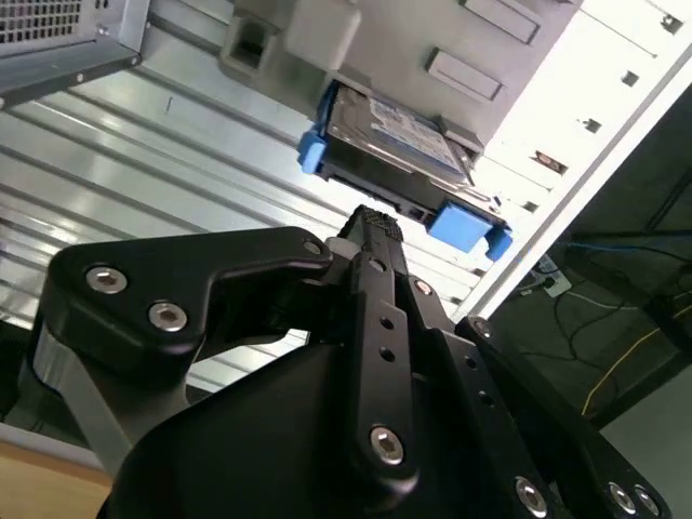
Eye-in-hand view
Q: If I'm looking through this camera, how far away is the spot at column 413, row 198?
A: approximately 21.3 centimetres
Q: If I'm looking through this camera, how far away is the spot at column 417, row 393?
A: approximately 9.0 centimetres
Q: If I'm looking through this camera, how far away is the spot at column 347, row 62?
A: approximately 31.6 centimetres
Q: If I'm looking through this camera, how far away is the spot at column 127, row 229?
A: approximately 41.1 centimetres
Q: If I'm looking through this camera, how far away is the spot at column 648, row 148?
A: approximately 114.1 centimetres
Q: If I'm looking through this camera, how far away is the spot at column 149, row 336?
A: approximately 6.8 centimetres
